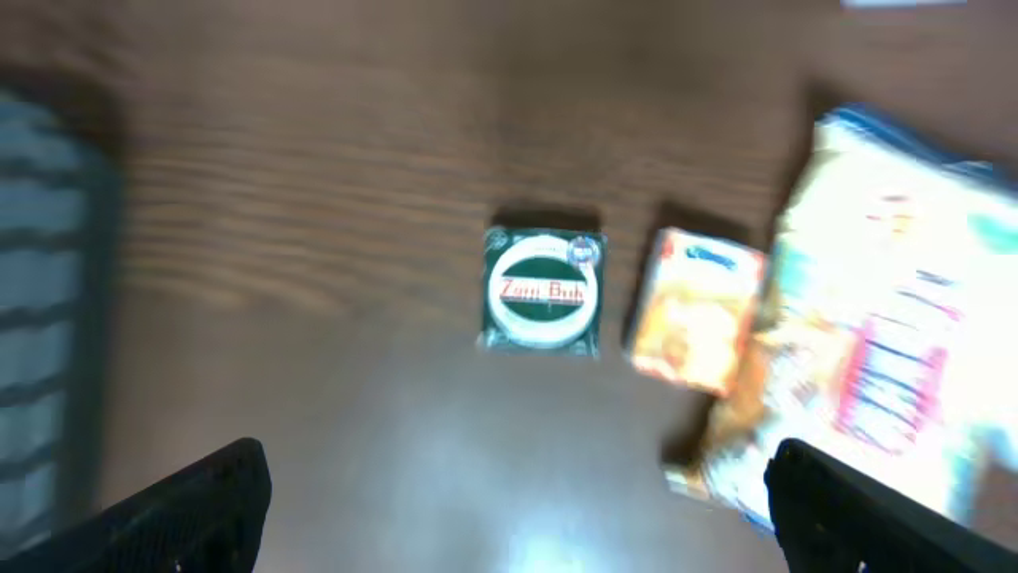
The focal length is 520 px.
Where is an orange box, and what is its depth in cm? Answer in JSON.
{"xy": [692, 307], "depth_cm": 25.7}
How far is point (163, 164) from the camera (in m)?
0.299
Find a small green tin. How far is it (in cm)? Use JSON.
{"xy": [541, 290], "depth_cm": 26.7}
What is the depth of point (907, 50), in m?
0.280
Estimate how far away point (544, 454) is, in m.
0.293
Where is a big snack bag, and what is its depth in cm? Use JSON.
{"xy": [891, 303], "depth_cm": 24.7}
